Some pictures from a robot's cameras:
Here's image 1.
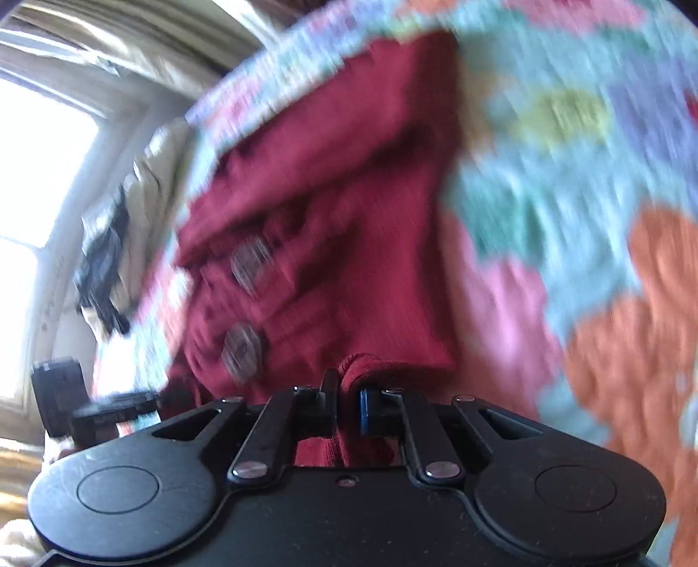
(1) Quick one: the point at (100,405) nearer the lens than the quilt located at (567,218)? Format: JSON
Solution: {"value": false}
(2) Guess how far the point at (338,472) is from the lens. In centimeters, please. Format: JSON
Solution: {"value_cm": 5.8}
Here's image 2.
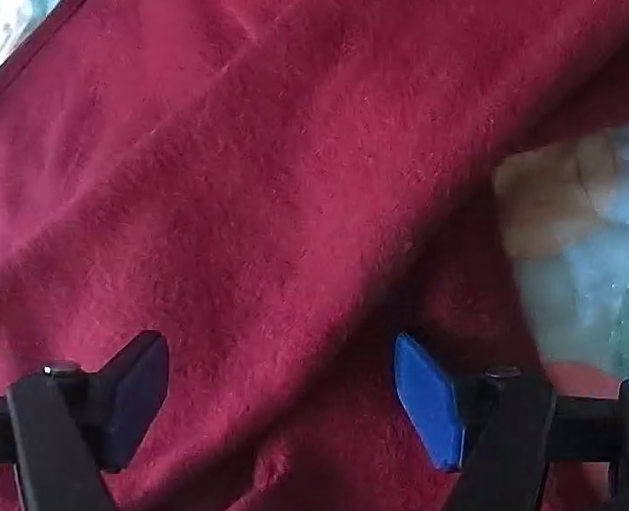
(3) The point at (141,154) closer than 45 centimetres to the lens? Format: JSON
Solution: {"value": true}
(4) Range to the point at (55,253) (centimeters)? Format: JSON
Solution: {"value_cm": 20.6}
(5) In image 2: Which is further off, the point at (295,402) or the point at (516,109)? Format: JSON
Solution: {"value": "point at (295,402)"}
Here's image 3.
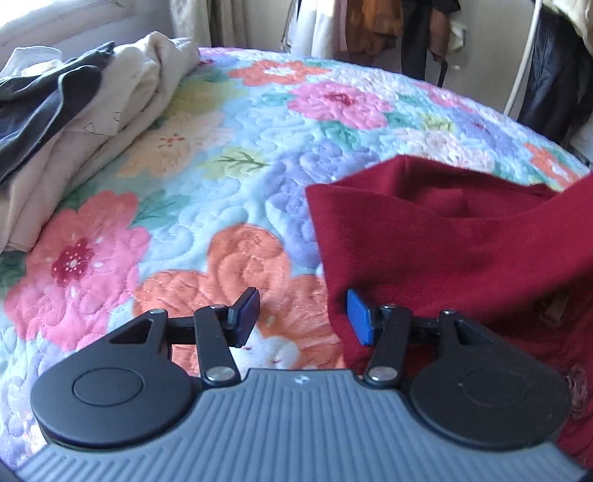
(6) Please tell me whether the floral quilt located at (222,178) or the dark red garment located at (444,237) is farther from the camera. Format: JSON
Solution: {"value": "floral quilt"}
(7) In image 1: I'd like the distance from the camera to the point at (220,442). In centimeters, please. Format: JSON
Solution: {"value_cm": 6.9}
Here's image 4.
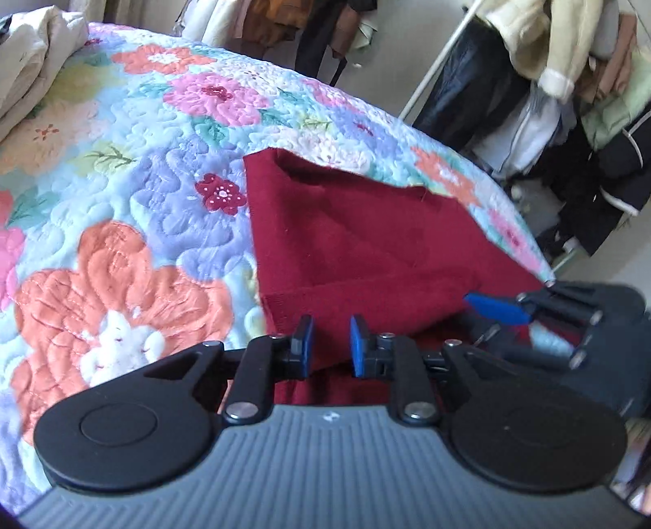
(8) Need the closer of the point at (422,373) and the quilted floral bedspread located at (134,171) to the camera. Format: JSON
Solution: {"value": "point at (422,373)"}
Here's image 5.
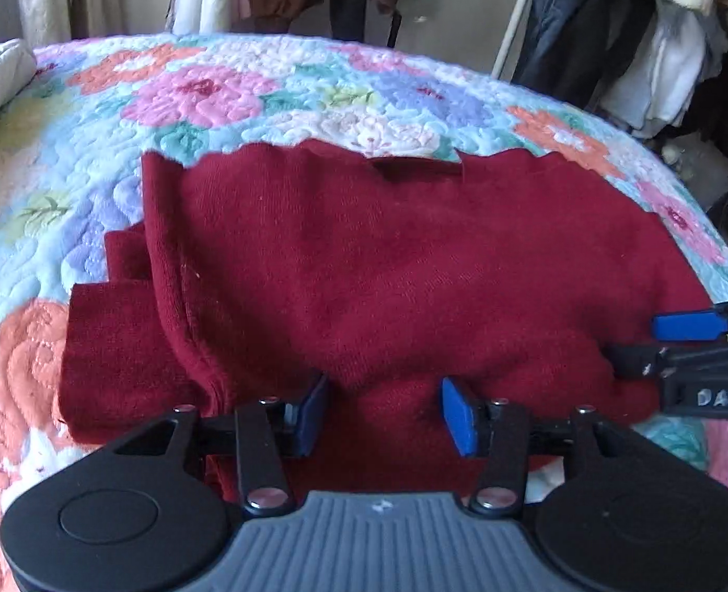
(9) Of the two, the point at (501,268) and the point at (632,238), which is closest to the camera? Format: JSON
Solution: {"value": "point at (501,268)"}
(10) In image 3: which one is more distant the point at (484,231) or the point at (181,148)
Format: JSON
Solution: {"value": "point at (181,148)"}
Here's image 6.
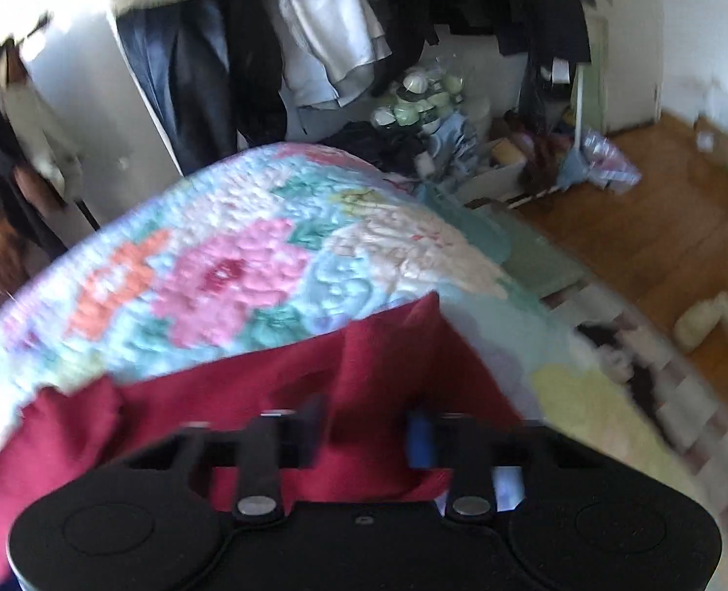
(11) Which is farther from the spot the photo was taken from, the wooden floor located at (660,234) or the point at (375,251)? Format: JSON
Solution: {"value": "wooden floor located at (660,234)"}
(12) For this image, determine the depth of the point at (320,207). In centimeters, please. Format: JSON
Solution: {"value_cm": 34.9}
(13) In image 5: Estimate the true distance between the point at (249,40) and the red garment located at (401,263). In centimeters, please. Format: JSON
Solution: {"value_cm": 48.5}
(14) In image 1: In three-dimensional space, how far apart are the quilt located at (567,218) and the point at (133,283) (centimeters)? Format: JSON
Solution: {"value_cm": 73.1}
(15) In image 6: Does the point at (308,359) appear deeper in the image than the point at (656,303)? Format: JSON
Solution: {"value": false}
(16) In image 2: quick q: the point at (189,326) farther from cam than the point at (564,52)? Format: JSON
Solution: {"value": true}
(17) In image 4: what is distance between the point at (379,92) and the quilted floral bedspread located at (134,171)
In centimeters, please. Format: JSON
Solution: {"value_cm": 116.1}
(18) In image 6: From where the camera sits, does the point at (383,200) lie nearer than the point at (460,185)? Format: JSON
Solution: {"value": true}
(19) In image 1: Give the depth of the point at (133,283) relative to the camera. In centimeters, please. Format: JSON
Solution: {"value_cm": 59.2}
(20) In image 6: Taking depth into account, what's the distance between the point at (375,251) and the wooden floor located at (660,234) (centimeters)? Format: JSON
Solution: {"value_cm": 131.6}
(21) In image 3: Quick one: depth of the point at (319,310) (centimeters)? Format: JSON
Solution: {"value_cm": 16.3}
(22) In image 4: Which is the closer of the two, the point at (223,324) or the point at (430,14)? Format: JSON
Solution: {"value": "point at (223,324)"}
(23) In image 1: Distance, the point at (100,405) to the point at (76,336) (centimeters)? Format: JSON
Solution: {"value_cm": 121.6}
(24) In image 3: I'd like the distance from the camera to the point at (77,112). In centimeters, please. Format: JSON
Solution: {"value_cm": 19.0}
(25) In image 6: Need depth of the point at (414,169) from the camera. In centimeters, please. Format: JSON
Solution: {"value_cm": 101.0}
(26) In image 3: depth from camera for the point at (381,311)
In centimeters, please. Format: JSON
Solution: {"value_cm": 10.3}
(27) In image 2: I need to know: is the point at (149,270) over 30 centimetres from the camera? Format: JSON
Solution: {"value": false}
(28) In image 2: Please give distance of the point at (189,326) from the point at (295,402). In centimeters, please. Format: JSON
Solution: {"value_cm": 3.9}
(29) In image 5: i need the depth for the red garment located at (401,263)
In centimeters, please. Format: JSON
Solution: {"value_cm": 19.4}
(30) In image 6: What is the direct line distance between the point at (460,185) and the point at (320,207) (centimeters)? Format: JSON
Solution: {"value_cm": 90.3}
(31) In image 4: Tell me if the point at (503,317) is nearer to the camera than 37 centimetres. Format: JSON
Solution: {"value": true}
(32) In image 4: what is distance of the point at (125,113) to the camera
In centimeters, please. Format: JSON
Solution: {"value_cm": 25.4}
